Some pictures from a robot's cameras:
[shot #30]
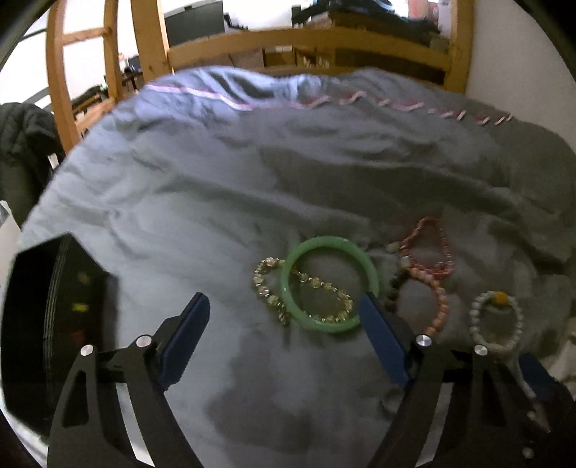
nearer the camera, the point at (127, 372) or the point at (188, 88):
the point at (127, 372)
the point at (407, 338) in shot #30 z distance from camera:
7 cm
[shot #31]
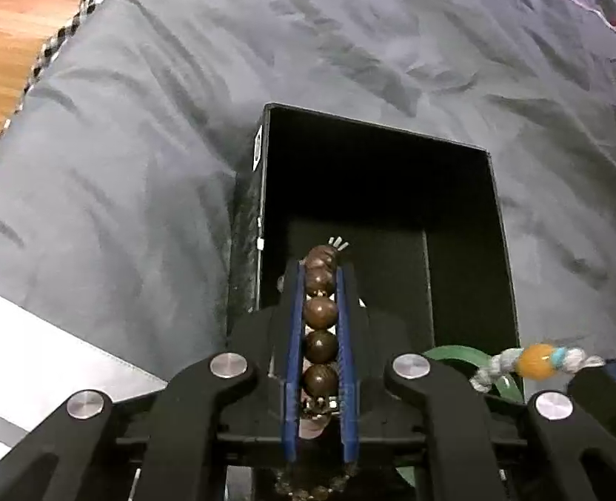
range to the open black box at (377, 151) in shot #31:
21 cm
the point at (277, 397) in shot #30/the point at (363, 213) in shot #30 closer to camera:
the point at (277, 397) in shot #30
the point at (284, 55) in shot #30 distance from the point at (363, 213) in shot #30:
178 cm
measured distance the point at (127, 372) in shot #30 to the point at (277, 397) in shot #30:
9 cm
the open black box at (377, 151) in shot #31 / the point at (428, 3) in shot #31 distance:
17 cm
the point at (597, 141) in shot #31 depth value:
31 cm
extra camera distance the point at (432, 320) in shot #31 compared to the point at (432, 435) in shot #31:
18 cm
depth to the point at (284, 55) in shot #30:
129 cm
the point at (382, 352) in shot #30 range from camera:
8 cm
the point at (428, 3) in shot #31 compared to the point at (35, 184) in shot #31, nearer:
the point at (35, 184) in shot #31
